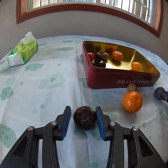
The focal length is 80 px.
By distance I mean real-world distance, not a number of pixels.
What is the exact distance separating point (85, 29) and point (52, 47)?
15.93 inches

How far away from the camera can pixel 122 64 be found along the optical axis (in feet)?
0.843

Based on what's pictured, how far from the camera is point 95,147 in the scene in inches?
3.48

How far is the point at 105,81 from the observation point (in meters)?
0.154

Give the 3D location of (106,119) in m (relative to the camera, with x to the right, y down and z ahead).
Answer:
(0.028, 0.042, 0.086)

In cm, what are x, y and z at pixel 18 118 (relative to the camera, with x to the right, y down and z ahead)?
(-12.4, 6.3, 10.1)

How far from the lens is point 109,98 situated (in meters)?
0.151

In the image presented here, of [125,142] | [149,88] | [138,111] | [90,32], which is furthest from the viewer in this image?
[90,32]

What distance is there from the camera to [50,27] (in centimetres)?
51.0

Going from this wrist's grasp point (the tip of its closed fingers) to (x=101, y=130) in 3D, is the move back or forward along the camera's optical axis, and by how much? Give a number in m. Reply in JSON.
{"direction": "back", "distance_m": 0.051}

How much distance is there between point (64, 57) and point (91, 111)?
213 mm

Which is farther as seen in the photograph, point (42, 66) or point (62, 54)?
point (62, 54)

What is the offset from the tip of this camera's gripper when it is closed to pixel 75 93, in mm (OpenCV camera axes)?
(-14, -22, 25)

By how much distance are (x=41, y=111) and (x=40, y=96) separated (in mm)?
36

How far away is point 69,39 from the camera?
0.425m

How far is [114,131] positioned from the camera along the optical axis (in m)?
0.064

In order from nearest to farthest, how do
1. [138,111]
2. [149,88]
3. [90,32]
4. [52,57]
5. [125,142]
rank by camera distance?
[125,142]
[138,111]
[149,88]
[52,57]
[90,32]

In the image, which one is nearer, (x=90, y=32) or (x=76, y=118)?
(x=76, y=118)

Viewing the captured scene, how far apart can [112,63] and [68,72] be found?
0.149 meters

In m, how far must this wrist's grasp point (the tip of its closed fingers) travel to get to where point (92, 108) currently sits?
0.017

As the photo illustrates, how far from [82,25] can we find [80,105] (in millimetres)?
652

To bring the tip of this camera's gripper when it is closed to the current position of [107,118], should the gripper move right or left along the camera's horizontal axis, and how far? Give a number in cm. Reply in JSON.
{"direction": "right", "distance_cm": 3.1}

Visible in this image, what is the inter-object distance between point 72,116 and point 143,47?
97.6 centimetres

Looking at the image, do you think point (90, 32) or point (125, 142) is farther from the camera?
point (90, 32)

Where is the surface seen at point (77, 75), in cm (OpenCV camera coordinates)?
(-1.7, -2.2, 19.3)

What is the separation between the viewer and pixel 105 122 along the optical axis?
8.0 cm

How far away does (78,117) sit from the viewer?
100 mm
